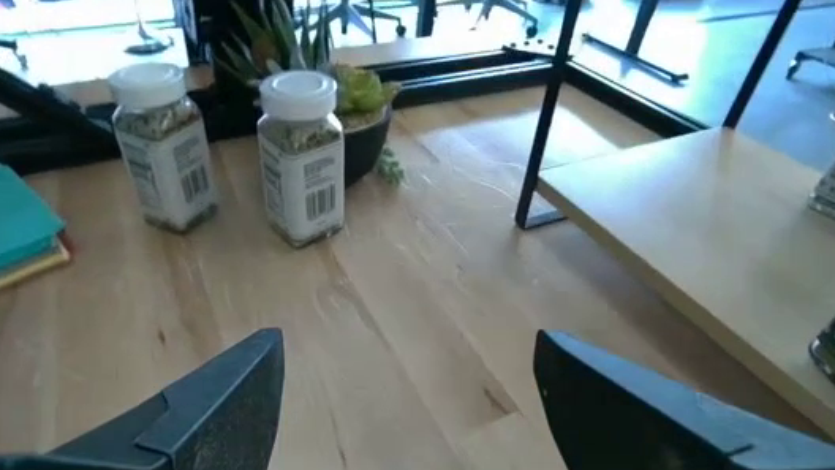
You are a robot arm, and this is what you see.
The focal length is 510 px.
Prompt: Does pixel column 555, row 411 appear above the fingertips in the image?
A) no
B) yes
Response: A

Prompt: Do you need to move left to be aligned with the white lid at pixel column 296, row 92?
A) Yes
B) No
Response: A

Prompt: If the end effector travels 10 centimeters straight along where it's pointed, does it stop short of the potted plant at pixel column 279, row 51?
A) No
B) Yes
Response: B

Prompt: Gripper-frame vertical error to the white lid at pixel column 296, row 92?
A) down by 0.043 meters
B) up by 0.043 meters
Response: B

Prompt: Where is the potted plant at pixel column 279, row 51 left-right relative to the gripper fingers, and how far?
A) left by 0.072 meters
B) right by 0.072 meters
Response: A

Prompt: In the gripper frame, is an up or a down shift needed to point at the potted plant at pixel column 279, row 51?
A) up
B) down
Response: A

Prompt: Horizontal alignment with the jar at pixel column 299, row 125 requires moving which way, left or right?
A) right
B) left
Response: B

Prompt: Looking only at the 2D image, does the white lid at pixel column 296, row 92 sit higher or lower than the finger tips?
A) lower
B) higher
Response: B

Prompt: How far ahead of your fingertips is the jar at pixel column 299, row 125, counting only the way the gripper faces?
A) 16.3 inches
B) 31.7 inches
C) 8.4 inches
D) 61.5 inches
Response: C

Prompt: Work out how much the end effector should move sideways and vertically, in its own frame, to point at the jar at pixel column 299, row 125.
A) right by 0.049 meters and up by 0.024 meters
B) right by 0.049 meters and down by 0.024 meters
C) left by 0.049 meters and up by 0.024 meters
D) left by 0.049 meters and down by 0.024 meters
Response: C

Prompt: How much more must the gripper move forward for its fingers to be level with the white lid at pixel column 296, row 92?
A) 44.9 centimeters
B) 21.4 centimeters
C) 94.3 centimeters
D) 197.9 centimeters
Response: B

